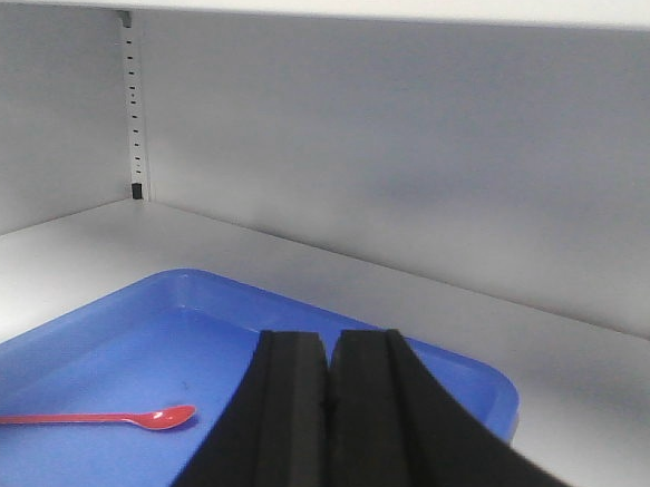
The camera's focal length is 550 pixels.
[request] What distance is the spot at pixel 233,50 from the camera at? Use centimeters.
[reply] 65.9 cm, roughly.
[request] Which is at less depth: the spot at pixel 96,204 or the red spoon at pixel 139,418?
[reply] The red spoon at pixel 139,418.
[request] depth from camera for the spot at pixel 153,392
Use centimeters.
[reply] The depth is 40.1 cm.
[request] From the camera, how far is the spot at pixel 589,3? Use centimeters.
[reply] About 15.3 cm.
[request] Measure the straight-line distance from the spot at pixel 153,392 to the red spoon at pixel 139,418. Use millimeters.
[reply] I get 33 mm.
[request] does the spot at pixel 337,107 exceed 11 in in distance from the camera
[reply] Yes
